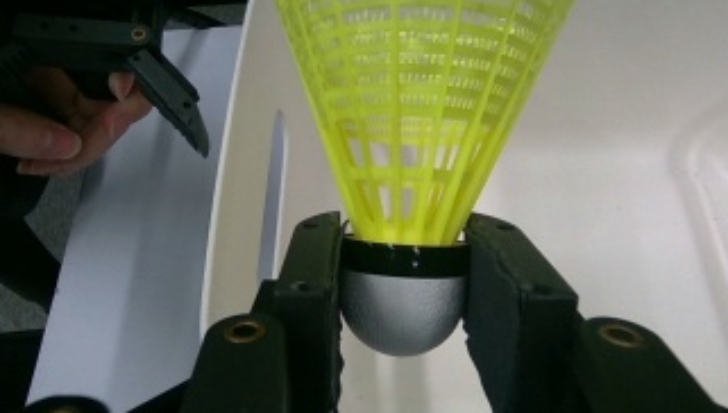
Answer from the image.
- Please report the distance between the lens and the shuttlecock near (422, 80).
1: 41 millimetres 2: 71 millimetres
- 2
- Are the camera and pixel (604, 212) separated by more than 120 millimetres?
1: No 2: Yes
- 2
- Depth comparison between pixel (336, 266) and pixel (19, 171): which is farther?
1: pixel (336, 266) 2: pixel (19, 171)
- 2
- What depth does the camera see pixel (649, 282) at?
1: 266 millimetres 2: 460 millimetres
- 1
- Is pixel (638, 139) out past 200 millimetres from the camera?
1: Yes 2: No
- 1
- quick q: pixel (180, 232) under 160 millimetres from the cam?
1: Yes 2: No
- 2
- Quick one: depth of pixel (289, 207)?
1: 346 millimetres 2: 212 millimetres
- 2
